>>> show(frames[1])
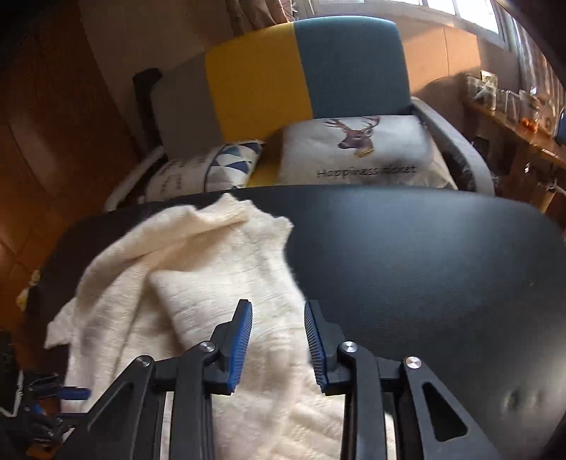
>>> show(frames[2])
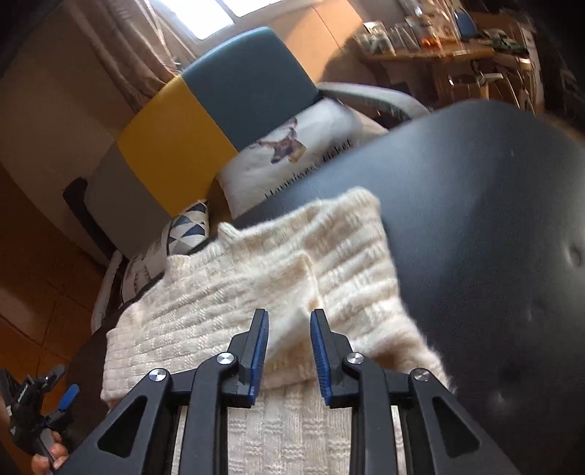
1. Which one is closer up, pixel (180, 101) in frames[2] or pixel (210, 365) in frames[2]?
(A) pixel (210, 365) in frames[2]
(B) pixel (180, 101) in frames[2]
A
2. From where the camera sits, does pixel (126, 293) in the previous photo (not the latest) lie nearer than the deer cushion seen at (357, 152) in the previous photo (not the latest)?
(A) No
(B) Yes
B
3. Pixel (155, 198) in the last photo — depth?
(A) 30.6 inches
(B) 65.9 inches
A
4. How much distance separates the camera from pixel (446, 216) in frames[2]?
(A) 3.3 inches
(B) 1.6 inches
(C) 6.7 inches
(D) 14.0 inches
C
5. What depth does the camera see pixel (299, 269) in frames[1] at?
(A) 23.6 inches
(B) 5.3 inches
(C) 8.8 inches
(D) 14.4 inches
C
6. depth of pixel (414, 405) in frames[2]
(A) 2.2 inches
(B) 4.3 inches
A
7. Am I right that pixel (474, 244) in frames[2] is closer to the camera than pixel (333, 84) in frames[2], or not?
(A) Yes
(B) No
A
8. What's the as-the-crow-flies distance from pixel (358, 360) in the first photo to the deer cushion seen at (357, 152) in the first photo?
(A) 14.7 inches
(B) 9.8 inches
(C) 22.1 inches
C
